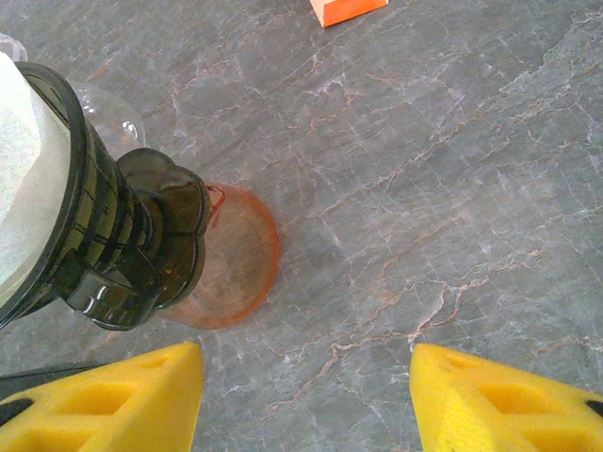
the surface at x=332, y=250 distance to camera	0.25 m
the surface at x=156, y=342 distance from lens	0.28 m
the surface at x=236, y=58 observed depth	0.32 m
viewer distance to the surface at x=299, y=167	0.27 m
